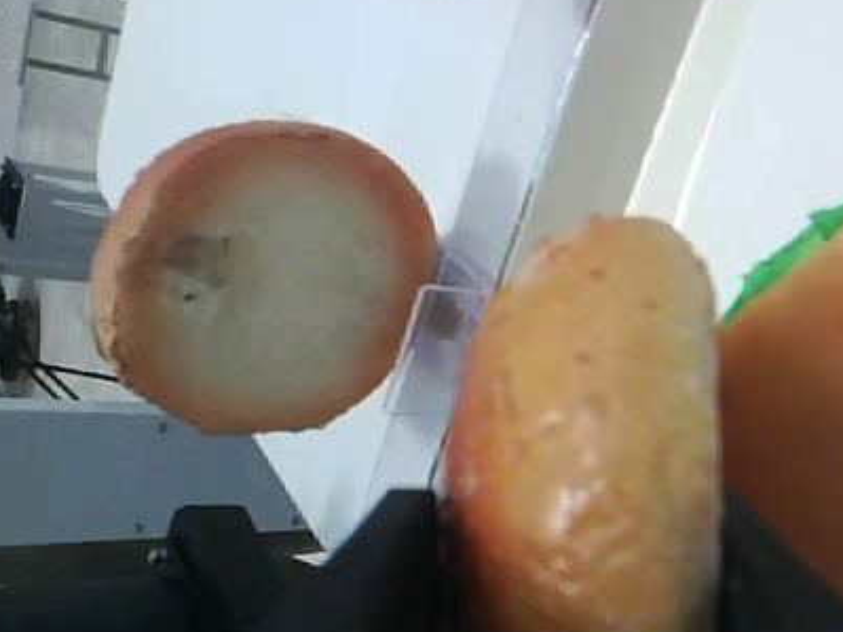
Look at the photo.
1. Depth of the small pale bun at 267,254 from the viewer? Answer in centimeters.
28.9
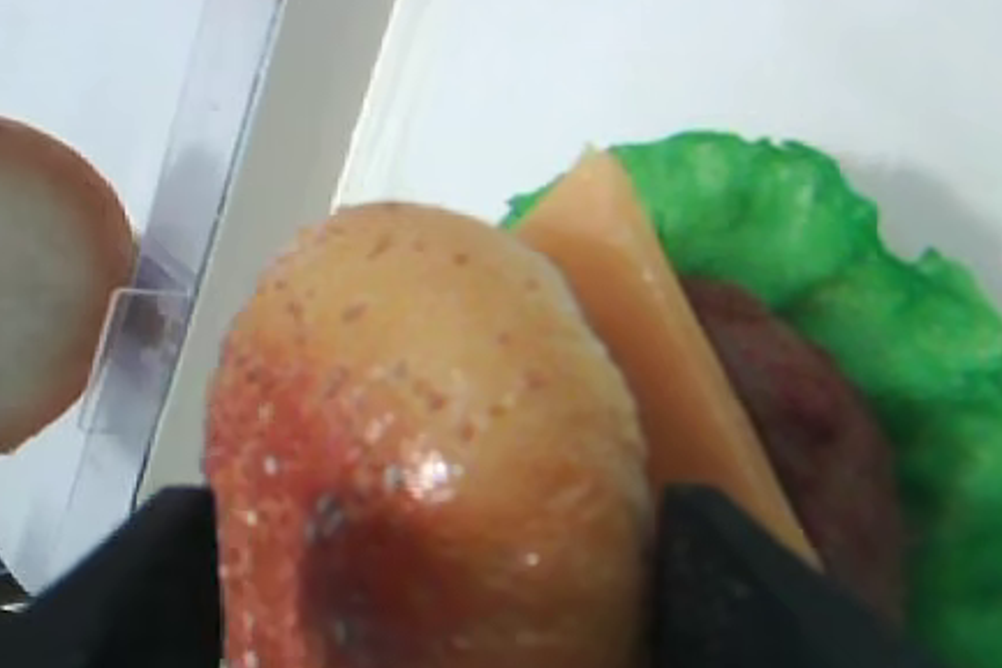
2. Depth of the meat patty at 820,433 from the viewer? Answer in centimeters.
13.9
